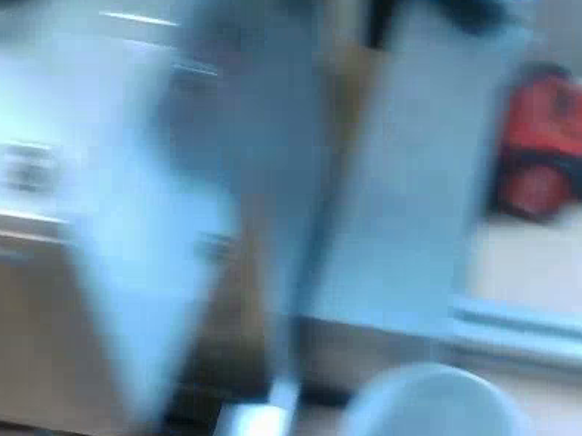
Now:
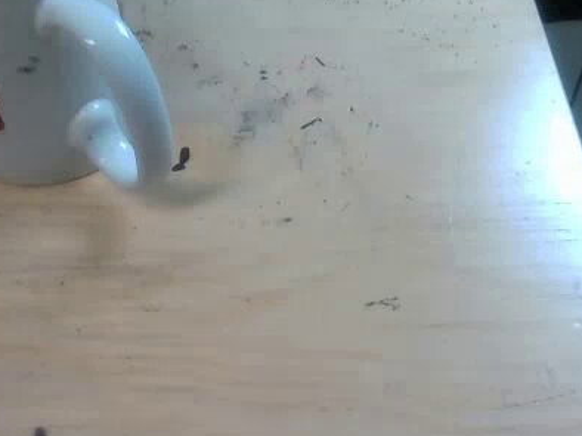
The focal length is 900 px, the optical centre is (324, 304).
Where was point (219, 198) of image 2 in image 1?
out of view
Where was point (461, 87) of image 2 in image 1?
out of view
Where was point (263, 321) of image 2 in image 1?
out of view
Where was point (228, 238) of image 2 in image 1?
out of view
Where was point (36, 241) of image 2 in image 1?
out of view
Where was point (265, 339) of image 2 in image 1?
out of view
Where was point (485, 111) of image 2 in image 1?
out of view
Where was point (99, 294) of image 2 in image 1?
out of view
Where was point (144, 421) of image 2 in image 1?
out of view
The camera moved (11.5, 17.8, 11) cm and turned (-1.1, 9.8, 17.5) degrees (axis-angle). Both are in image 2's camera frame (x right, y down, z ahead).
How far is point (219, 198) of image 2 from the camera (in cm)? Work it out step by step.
Match in image 1: out of view, so can't triangulate
Estimated depth ~ 35.5 cm
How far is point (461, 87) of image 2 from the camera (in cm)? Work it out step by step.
Match in image 1: out of view, so can't triangulate
Estimated depth ~ 38.8 cm
